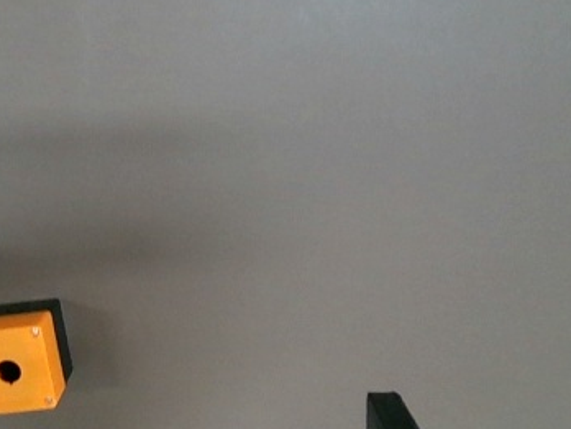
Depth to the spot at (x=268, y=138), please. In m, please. about 0.566 metres
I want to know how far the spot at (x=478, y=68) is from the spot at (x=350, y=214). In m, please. about 0.170 metres
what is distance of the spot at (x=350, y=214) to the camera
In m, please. about 0.591 metres
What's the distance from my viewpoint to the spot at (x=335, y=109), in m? about 0.564 metres
